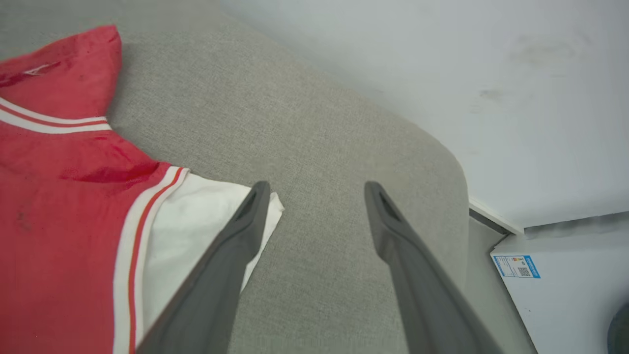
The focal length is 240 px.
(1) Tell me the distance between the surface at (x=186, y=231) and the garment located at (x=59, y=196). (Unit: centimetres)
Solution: Roughly 8.7 cm
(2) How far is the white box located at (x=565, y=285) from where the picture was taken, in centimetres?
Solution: Roughly 60.8 cm
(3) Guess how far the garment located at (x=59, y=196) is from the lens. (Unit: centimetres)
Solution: Roughly 15.6 cm
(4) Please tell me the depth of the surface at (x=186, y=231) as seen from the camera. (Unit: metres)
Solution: Roughly 0.180 m
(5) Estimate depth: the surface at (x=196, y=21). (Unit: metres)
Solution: Roughly 0.291 m
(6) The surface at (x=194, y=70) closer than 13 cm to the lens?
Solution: No
